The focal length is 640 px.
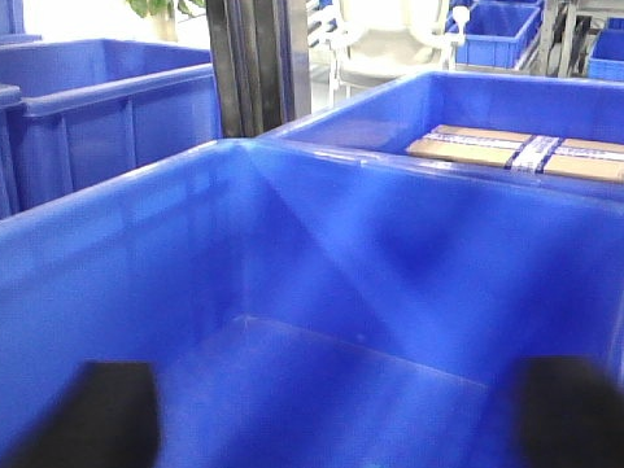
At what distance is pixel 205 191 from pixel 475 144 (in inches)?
18.06

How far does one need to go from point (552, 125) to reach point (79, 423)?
2.752 feet

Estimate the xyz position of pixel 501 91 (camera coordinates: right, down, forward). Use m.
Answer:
(0.254, -0.192, 0.855)

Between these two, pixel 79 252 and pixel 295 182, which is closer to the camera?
pixel 79 252

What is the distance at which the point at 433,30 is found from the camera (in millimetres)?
2117

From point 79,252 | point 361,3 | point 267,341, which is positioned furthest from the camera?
point 361,3

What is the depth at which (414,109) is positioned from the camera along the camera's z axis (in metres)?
0.84

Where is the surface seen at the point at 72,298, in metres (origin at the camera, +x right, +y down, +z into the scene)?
(-0.143, 0.039, 0.389)

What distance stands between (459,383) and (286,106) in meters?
0.44

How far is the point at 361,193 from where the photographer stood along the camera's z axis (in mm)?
482

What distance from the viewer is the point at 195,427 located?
17.29 inches

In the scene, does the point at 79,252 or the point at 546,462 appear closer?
the point at 546,462

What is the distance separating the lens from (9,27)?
3.466 feet

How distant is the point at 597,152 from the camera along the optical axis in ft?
2.56

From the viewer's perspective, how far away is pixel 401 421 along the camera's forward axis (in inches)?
17.43

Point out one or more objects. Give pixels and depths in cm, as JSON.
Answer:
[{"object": "white chair", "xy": [392, 16], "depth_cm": 215.7}, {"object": "blue bin", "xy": [437, 224], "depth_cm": 46.2}]

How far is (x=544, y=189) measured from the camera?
0.42 meters

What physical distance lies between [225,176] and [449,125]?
48.9 centimetres
